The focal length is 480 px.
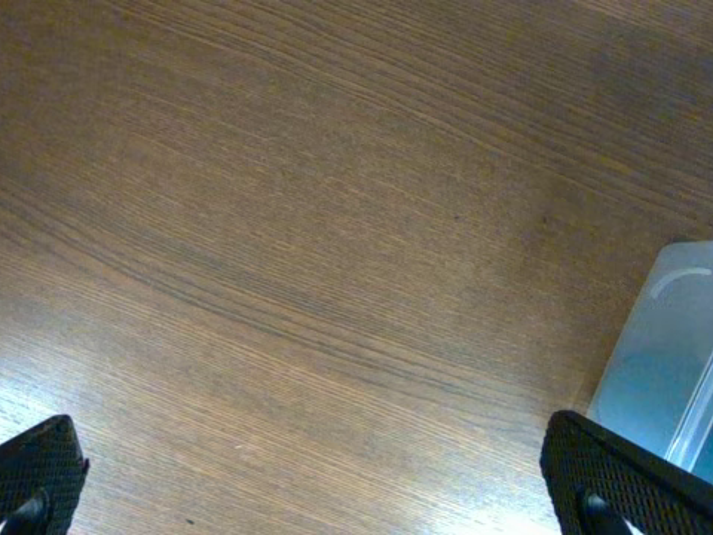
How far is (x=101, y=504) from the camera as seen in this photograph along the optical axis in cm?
31.7

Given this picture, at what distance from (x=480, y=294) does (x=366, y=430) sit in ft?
0.381

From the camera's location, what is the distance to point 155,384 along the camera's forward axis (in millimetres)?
313

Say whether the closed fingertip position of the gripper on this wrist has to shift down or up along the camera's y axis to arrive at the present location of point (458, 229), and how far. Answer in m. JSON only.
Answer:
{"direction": "up", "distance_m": 0.058}

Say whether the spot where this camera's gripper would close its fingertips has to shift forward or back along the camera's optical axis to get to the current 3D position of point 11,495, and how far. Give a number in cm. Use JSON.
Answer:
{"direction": "back", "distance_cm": 2.6}

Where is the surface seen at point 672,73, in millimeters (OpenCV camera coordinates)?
(195, -120, 313)

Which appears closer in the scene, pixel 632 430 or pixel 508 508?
pixel 632 430

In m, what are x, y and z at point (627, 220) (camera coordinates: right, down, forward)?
(0.171, -0.030, 0.319)

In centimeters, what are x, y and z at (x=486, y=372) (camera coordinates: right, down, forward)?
(8.4, 6.8, 32.2)

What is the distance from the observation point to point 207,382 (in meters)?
0.314

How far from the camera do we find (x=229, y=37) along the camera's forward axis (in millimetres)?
300

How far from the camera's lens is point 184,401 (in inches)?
12.37

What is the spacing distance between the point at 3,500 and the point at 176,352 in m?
0.254

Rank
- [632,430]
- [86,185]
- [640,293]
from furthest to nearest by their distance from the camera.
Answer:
[640,293] > [86,185] > [632,430]

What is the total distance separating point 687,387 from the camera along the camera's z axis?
0.236m

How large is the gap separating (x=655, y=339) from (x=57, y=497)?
31.5 centimetres

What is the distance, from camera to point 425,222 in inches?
12.33

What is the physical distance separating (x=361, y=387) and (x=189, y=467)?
5.10 inches

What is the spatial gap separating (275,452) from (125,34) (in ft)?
0.951

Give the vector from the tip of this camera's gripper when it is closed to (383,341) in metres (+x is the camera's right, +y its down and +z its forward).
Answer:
(0.026, 0.014, 0.223)

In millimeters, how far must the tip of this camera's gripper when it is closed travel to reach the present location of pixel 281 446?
244

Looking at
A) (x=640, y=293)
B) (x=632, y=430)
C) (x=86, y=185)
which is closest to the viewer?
(x=632, y=430)

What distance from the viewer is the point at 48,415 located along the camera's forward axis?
0.311 meters

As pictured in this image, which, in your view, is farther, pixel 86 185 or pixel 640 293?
pixel 640 293

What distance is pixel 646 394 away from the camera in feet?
0.909

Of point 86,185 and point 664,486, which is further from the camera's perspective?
point 86,185

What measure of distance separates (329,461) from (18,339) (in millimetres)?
225
